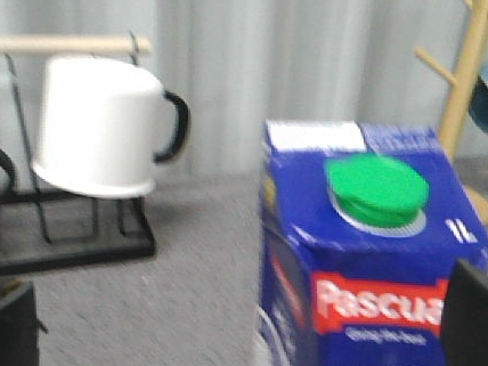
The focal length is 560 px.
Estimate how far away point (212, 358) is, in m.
0.397
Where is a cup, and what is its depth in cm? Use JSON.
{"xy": [102, 103], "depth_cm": 40.8}
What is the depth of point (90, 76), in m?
0.405
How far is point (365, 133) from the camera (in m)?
0.234
